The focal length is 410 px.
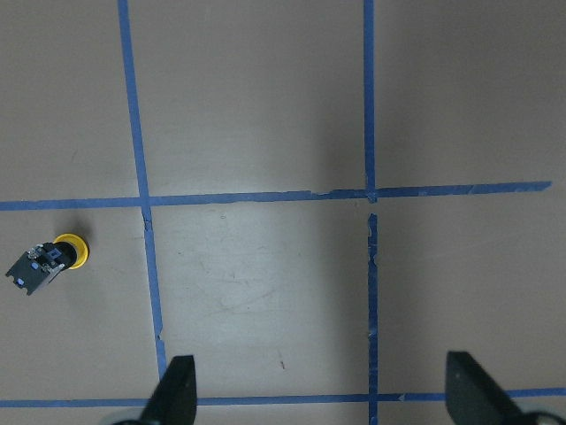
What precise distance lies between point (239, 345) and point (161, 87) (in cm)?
29.1

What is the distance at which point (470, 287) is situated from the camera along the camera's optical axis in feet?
1.466

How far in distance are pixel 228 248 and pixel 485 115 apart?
29.7 cm

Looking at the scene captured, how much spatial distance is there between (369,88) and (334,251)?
0.563 feet

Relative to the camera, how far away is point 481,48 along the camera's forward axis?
1.315ft

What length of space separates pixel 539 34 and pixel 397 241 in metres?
0.244

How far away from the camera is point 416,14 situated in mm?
397

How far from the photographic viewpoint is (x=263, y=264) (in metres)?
0.447

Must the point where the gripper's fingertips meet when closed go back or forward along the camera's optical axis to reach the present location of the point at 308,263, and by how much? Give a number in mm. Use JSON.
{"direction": "forward", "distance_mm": 285}

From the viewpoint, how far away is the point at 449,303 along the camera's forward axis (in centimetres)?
45.1

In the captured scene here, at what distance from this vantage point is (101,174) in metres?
0.432

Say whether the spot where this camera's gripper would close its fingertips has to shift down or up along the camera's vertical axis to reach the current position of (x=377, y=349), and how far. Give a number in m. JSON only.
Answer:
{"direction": "down", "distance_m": 0.095}

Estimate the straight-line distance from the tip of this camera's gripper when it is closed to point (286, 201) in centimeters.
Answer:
28.2

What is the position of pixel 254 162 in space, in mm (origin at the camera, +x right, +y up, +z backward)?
(-32, 54, -426)

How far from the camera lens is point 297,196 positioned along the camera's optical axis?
17.01 inches

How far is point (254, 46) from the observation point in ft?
1.329

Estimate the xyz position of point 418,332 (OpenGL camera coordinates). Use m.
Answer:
(0.149, -0.132, -0.458)

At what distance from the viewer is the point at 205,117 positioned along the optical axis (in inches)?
16.49

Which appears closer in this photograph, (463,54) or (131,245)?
(463,54)

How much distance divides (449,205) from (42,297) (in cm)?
45.7

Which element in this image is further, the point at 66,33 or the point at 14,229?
the point at 14,229

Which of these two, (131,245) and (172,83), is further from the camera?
(131,245)

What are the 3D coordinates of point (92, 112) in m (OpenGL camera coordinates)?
(-0.198, 0.105, -0.420)

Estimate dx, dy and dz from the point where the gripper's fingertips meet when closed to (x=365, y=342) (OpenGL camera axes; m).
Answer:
(0.078, -0.086, -0.301)

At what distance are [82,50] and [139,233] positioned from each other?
19.3cm
